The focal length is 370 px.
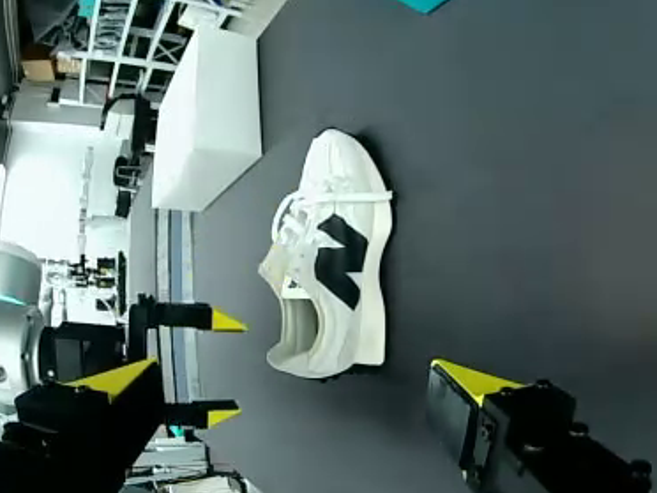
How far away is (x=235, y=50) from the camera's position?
0.69 meters

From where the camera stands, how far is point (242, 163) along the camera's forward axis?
697 mm

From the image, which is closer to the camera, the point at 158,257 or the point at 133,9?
the point at 158,257

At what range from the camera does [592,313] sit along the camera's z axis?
230 millimetres

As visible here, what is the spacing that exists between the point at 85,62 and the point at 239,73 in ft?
13.39

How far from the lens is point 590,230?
0.23 m

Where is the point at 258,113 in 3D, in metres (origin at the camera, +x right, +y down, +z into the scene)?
(-0.136, -0.263, 0.693)

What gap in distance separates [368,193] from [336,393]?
26.8cm

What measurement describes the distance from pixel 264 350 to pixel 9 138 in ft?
17.18

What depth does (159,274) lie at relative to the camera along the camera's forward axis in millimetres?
1479

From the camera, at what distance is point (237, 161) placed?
686 mm

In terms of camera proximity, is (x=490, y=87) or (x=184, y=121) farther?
(x=184, y=121)

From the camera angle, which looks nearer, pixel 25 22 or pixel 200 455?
pixel 200 455

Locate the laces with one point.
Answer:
(308, 218)

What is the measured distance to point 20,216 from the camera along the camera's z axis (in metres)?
3.50

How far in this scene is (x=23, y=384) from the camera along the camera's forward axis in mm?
208

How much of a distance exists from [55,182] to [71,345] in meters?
4.90

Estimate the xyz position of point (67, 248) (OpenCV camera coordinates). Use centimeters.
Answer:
(-320.3, 5.2, 376.9)
